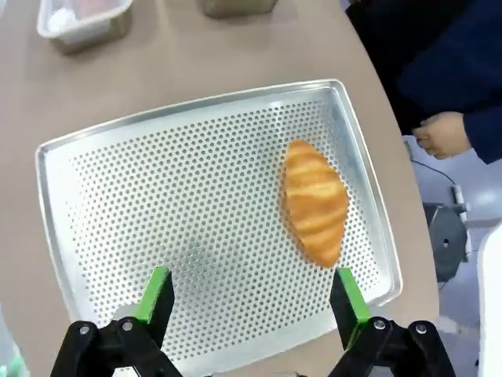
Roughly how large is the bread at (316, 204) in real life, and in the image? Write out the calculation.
Actual size ≈ 12.6 cm
Edges: (316, 150), (316, 263)
Size in the image = 263 - 150 = 113 px
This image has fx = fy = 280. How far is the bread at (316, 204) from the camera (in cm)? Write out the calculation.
Depth = focal length · actual size / size in the image = 280 · 12.6 / 113 = 31.2 cm
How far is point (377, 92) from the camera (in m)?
0.386
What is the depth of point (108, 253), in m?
0.281
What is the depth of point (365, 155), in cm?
35.4
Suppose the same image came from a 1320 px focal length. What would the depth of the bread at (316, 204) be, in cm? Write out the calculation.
Depth = focal length · actual size / size in the image = 1320 · 12.6 / 113 = 147.2 cm
